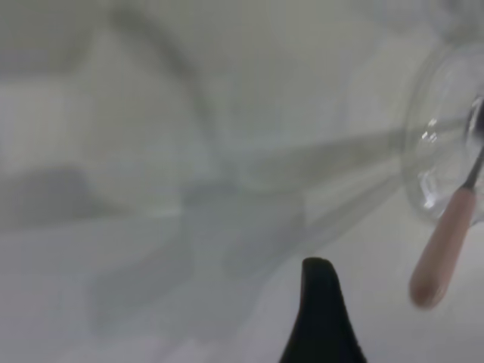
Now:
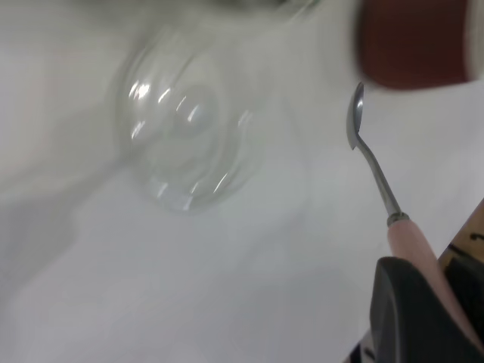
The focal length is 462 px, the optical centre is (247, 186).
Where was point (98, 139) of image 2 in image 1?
[390, 125]
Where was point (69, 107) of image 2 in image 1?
[376, 86]
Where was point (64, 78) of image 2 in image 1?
[380, 56]
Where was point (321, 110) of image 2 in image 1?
out of view
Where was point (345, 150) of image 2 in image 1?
out of view
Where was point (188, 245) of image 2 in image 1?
hidden
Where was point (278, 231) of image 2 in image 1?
out of view
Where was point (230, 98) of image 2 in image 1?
out of view
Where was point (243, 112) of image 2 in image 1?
out of view
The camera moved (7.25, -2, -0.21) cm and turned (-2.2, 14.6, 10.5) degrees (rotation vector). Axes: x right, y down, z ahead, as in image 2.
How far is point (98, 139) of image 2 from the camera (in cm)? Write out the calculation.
Match in image 1: (390, 125)
Lens distortion: small
With the camera's turn undone = (390, 125) rotated by (2.2, -14.6, -10.5) degrees = (255, 96)
Shift in x = 255 − 98 = 157 px
Pixels from centre = 255 − 247 = 8 px
Depth = (focal length × move right − pixels from centre × move ahead) / shift = (462 × 7.25 − 8 × (-0.21)) / 157 = (3349.5 − (-1.68)) / 157 = 3351.18 / 157 = 21.3 cm
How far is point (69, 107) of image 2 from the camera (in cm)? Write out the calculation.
Match in image 1: (376, 86)
Lens distortion: small
With the camera's turn undone = (376, 86) rotated by (2.2, -14.6, -10.5) degrees = (235, 60)
Shift in x = 235 − 69 = 166 px
Pixels from centre = 235 − 247 = -12 px
Depth = (focal length × move right − pixels from centre × move ahead) / shift = (462 × 7.25 − (-12) × (-0.21)) / 166 = (3349.5 − 2.52) / 166 = 3346.98 / 166 = 20.2 cm
